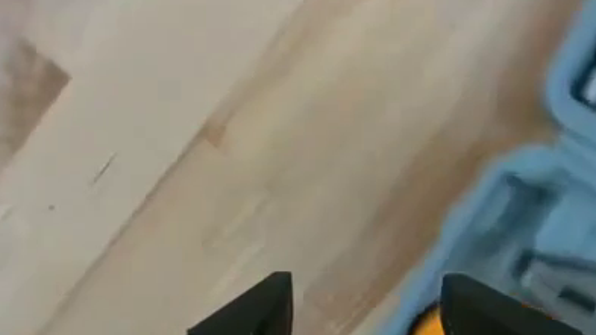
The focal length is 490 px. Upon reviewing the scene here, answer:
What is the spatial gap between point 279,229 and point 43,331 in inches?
4.08

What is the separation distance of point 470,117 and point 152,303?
0.456ft

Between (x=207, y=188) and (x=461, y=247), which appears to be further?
(x=207, y=188)

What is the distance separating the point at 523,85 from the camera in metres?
0.17

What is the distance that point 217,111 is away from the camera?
0.18 meters

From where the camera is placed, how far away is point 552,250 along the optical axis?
0.511ft

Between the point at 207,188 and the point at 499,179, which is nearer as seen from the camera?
the point at 499,179

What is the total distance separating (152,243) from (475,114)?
5.06 inches

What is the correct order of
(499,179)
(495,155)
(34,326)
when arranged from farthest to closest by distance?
(34,326), (495,155), (499,179)

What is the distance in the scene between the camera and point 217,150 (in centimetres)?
18.2

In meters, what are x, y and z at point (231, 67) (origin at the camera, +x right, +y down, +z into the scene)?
(-0.023, -0.035, 0.179)

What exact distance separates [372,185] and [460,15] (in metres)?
0.07

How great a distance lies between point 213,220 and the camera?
18.5 cm

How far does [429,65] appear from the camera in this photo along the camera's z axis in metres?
0.17

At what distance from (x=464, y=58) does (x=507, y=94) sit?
2.0 cm

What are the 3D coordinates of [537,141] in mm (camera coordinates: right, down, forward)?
(87, -9, 173)

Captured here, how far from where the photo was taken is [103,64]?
7.17 inches

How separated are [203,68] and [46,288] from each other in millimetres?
105

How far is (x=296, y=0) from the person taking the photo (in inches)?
6.87

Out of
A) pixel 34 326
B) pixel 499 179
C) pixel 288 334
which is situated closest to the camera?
pixel 288 334

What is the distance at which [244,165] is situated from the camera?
0.18 meters

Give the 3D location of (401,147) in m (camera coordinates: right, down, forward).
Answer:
(0.038, -0.007, 0.177)

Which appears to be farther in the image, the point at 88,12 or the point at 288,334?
the point at 88,12
